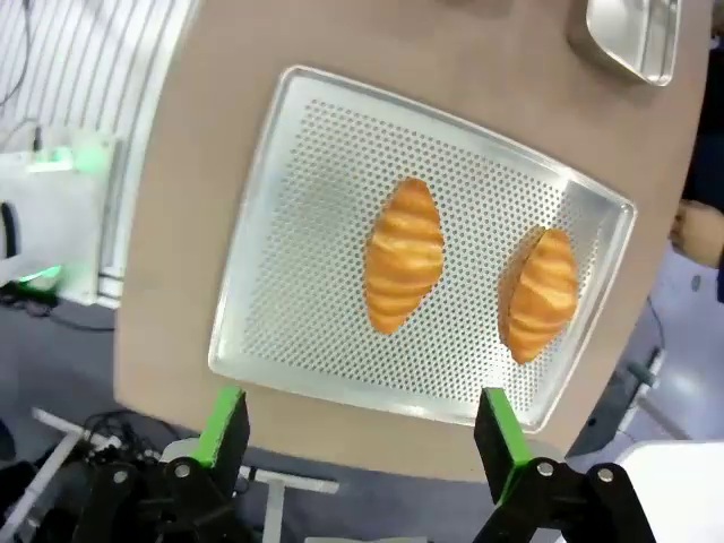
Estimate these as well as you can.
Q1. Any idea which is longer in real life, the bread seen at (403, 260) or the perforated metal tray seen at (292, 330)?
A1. The perforated metal tray.

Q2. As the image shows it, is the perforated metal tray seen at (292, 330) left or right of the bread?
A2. Left.

